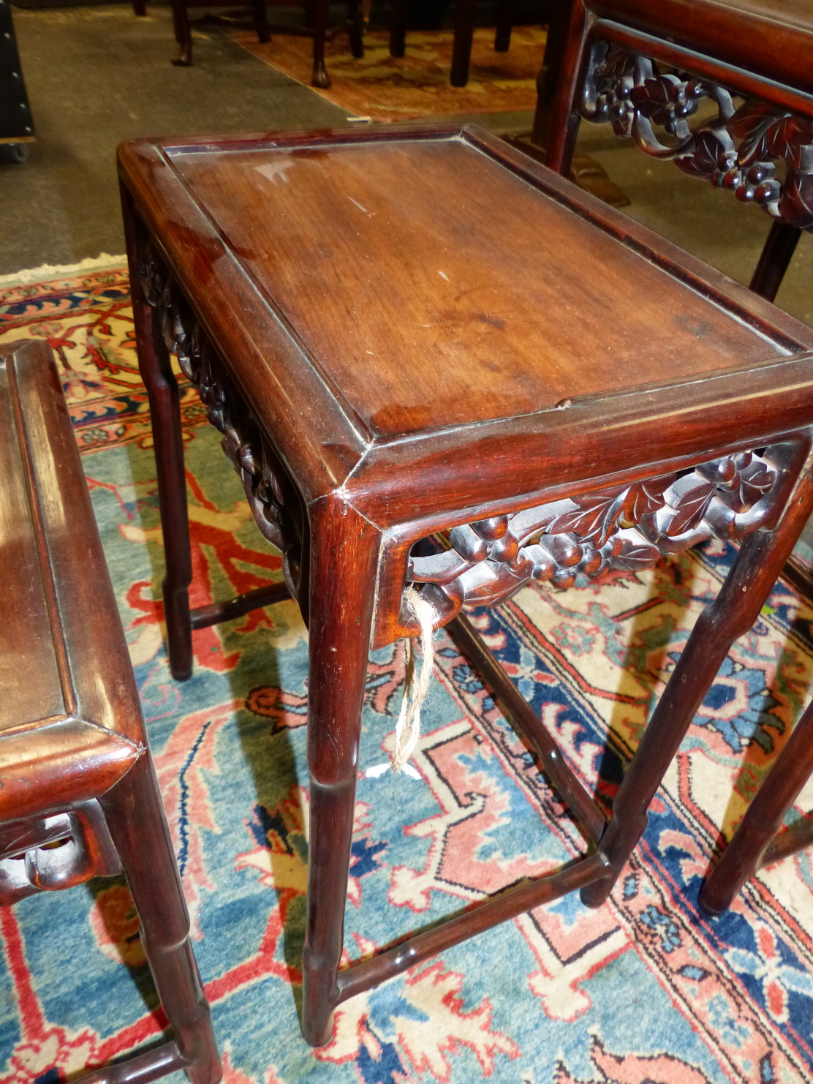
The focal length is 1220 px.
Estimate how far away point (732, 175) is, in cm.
106.0
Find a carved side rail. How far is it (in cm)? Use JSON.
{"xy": [599, 530], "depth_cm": 78.7}
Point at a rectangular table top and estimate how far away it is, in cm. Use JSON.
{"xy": [451, 282], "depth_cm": 86.6}
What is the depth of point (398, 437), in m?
0.703
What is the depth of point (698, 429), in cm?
75.2
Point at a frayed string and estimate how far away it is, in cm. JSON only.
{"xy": [413, 682], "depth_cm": 81.4}
